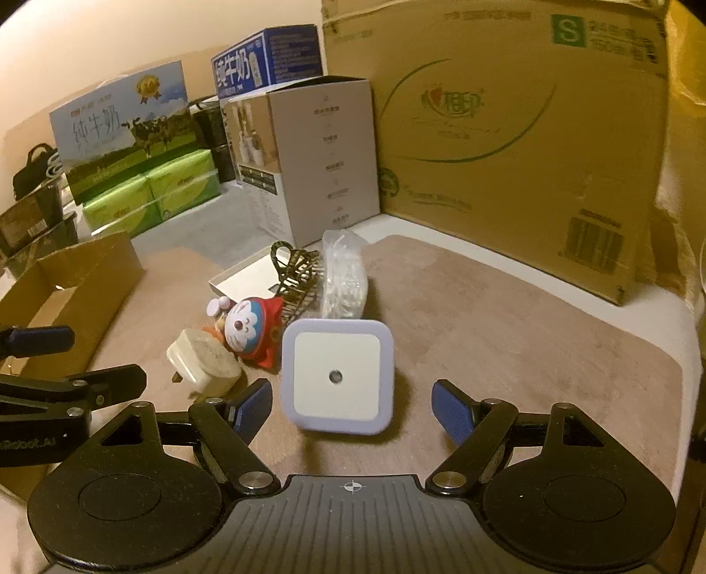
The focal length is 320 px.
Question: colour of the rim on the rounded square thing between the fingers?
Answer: Pale lavender

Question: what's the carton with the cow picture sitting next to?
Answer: It's next to the green plastic-wrapped packs.

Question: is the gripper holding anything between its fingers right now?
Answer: No, the fingers are open and not gripping anything.

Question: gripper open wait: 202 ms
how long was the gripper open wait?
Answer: The gripper open wait was 202 ms.

Question: Is the spot at pixel <166, 238> less than 600 mm away from where the picture was taken? Reply YES or NO.
Answer: YES.

